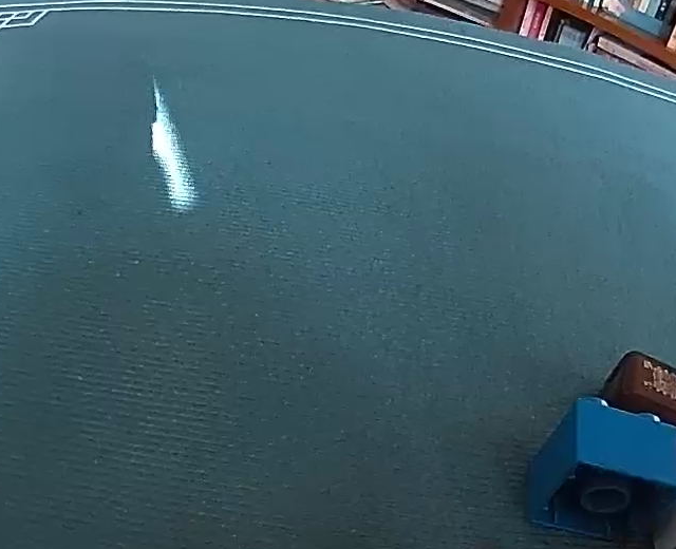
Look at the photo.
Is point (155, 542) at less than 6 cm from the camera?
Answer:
no
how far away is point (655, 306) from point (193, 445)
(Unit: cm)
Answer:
around 17.9 cm
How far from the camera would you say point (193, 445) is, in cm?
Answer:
around 16.2 cm
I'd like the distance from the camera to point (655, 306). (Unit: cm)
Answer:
around 23.2 cm
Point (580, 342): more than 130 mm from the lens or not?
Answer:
yes
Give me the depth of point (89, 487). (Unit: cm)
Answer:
around 14.8 cm
